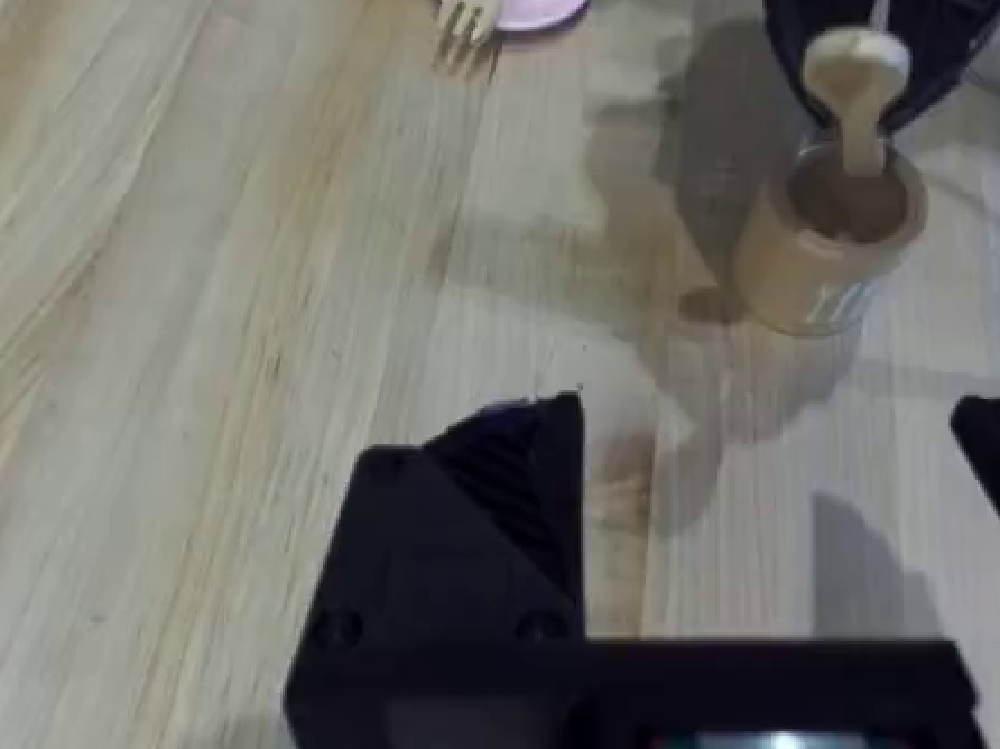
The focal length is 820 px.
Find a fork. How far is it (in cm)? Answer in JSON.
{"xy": [469, 10], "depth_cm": 37.3}
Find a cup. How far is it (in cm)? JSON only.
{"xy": [799, 232], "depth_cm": 28.3}
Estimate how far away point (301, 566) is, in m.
0.280
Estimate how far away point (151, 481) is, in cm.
29.0
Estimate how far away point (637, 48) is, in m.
0.392
